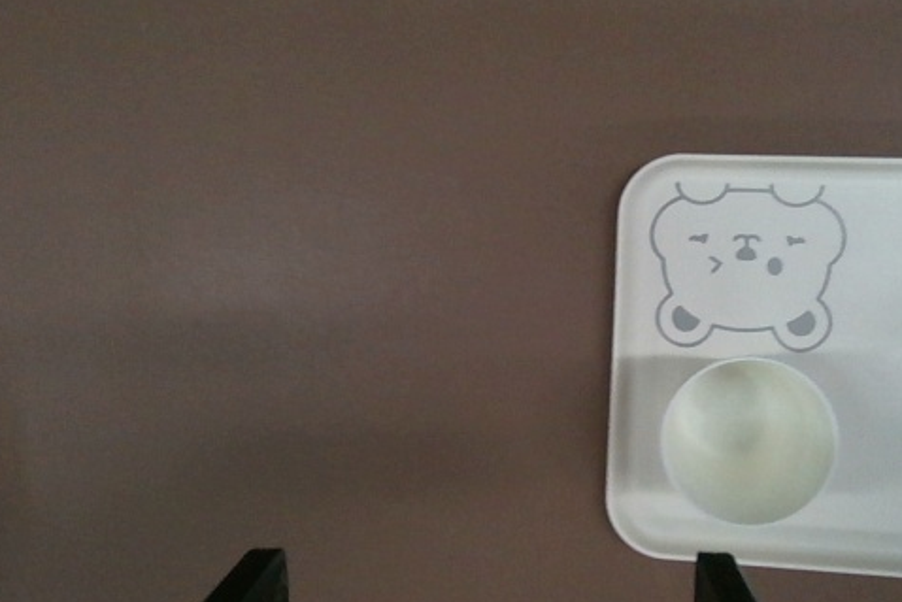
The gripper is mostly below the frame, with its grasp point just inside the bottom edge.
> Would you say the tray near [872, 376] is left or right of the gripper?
For the tray near [872, 376], it's right.
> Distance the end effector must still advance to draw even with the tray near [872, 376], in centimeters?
Approximately 23.0cm.
